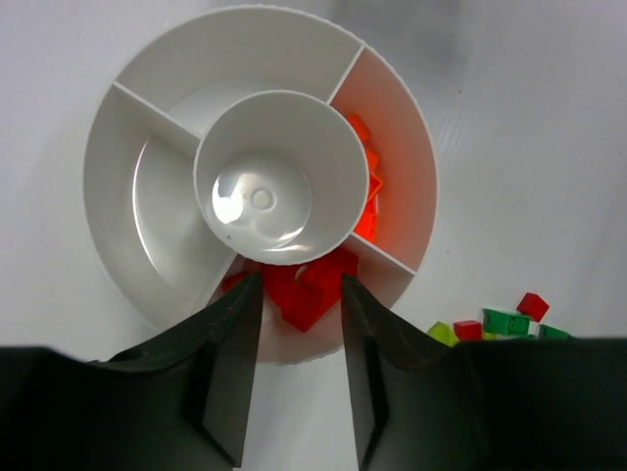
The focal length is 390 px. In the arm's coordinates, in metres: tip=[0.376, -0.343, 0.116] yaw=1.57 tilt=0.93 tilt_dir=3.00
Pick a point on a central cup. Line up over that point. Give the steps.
Central cup: at (281, 166)
Going straight down, the gripper lands at: (285, 276)
Gap right in the picture ≈ -0.003 m
Gap up in the picture ≈ 0.055 m
Picture right, in the arm's axes = (cos(yaw), sin(yaw)) = (cos(1.57), sin(1.57)) = (0.001, 1.000)
Picture up, in the arm's axes = (-sin(yaw), cos(yaw)) = (-1.000, 0.001)
Move = gap right · picture right + gap up · picture up = -0.003 · (0.001, 1.000) + 0.055 · (-1.000, 0.001) = (-0.055, -0.003) m
New position = tip + move = (0.376, -0.343) + (-0.055, -0.003) = (0.321, -0.346) m
Length of the move = √((-0.055)² + (-0.003)²) = 0.055 m
Lined up before moving (within 0.02 m)? 0.055 ≥ 0.02, so no
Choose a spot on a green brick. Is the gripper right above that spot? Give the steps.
Green brick: at (497, 323)
Going straight down, the gripper lands at: (285, 276)
Gap right in the picture ≈ 0.157 m
Gap up in the picture ≈ -0.040 m
Picture right, in the arm's axes = (cos(yaw), sin(yaw)) = (cos(1.57), sin(1.57)) = (0.001, 1.000)
Picture up, in the arm's axes = (-sin(yaw), cos(yaw)) = (-1.000, 0.001)
Move = gap right · picture right + gap up · picture up = 0.157 · (0.001, 1.000) + (-0.040) · (-1.000, 0.001) = (0.040, 0.157) m
New position = tip + move = (0.376, -0.343) + (0.040, 0.157) = (0.416, -0.186) m
Length of the move = √(0.040² + 0.157²) = 0.162 m
Lined up (within 0.02 m)? 0.162 ≥ 0.02, so no
